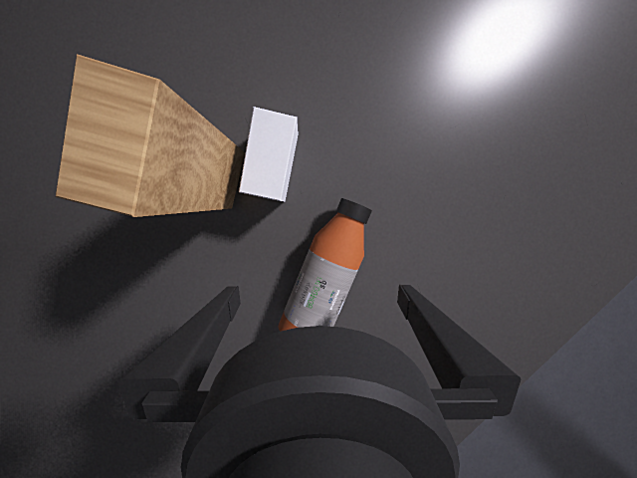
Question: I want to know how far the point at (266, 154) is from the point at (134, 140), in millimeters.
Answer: 106

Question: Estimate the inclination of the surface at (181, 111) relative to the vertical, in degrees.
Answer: 0

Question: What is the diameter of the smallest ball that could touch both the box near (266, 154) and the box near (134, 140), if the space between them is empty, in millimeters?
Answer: 13

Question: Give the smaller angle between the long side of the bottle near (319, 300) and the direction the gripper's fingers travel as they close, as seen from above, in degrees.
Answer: 67

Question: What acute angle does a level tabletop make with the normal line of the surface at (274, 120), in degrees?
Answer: 90

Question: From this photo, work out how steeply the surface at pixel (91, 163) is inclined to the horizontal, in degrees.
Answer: 0

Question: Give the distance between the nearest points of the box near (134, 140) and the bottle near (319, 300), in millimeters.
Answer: 83

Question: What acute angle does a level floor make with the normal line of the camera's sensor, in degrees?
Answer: 81

